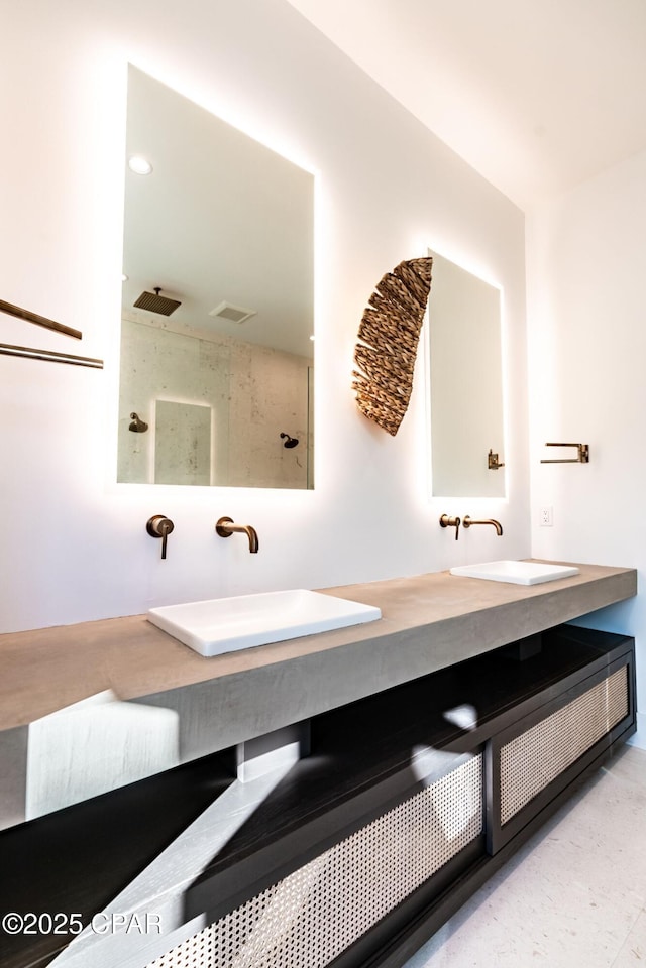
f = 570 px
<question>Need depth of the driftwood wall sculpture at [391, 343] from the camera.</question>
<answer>Around 203.6 cm.</answer>
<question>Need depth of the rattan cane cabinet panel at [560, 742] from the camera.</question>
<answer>Around 187.0 cm.</answer>
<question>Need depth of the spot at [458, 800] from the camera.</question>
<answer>Around 148.1 cm.</answer>
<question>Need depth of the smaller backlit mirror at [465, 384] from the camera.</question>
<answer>Around 242.9 cm.</answer>
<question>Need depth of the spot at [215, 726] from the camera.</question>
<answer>Around 104.5 cm.</answer>
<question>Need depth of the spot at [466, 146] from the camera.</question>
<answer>Around 241.5 cm.</answer>
